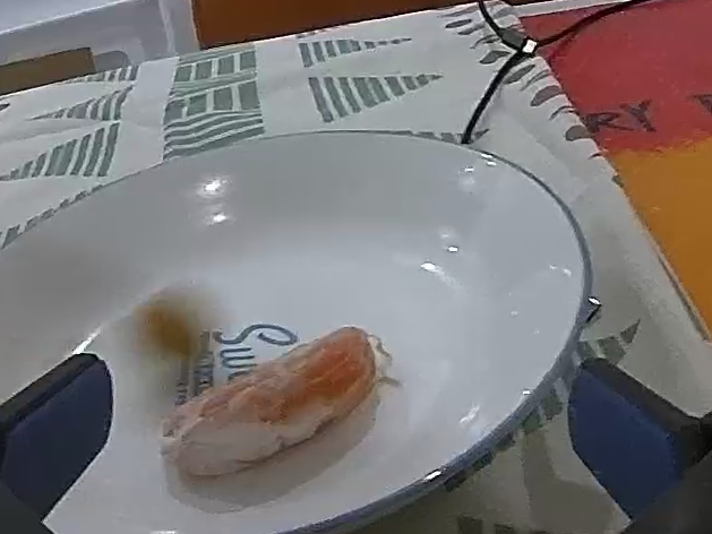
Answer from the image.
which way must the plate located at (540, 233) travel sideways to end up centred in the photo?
left
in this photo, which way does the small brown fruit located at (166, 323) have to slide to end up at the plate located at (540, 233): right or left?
right
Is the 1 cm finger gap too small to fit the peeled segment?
yes
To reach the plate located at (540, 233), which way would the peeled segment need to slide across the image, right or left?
right
